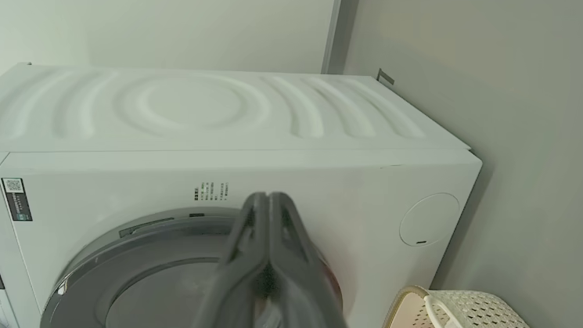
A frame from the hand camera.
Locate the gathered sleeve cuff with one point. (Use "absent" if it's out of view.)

absent

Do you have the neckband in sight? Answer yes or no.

No

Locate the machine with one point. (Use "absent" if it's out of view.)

(193,114)

